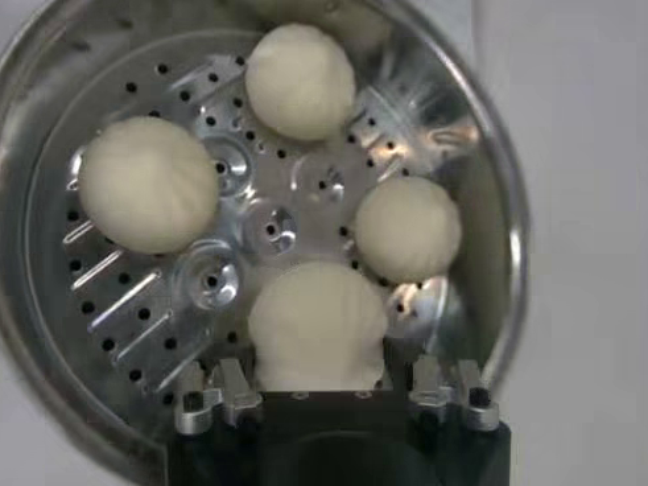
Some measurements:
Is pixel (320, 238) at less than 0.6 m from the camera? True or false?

true

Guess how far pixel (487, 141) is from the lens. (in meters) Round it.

I'd estimate 0.30 m.

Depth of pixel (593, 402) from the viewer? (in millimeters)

It's about 384 mm away.

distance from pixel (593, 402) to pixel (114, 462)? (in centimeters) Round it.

Around 39 cm, point to point.

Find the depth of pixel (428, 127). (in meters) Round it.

Its depth is about 0.33 m.

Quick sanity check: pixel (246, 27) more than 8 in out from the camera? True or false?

true

